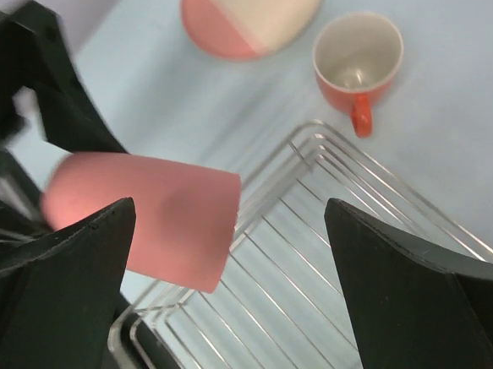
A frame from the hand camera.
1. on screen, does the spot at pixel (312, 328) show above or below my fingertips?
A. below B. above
A
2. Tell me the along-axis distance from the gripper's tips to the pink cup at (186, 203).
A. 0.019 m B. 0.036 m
A
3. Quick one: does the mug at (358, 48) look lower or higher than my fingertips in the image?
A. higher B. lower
A
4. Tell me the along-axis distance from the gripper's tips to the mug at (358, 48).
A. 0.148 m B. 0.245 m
B
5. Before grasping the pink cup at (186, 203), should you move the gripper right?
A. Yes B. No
B
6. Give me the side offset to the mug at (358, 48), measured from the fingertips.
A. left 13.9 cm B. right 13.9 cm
B
